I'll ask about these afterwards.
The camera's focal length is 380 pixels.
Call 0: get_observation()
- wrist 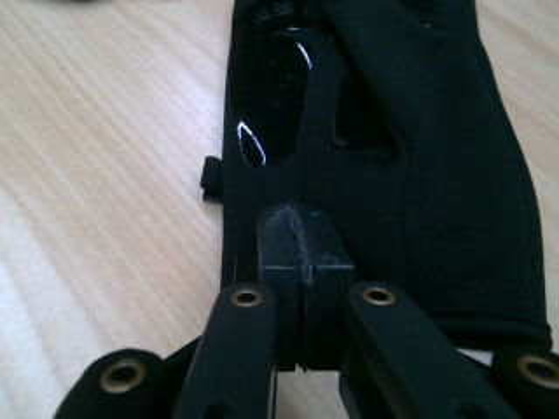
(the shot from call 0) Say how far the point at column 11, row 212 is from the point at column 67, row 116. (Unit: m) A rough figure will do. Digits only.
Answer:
0.04
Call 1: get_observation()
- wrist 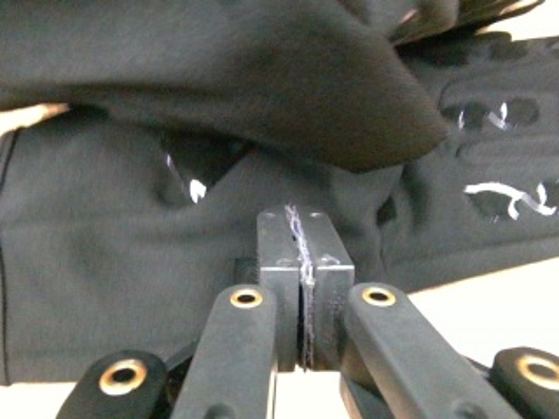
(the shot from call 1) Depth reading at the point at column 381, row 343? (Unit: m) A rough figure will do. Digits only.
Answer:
0.06
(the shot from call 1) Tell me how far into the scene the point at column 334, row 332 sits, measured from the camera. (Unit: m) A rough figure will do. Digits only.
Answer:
0.08
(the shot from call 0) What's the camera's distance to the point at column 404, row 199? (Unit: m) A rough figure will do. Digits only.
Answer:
0.11
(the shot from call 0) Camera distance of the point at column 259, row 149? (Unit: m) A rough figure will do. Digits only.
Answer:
0.12
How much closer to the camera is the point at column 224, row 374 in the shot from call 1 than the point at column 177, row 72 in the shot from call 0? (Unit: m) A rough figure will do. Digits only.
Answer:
0.09
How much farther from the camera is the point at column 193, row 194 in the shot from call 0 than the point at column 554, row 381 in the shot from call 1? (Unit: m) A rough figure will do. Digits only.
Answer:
0.07
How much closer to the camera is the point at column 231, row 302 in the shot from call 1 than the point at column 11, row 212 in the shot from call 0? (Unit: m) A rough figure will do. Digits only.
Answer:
0.05
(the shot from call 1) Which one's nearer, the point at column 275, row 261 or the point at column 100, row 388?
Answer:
point at column 100, row 388
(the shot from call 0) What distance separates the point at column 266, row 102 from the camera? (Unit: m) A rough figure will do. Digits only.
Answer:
0.13
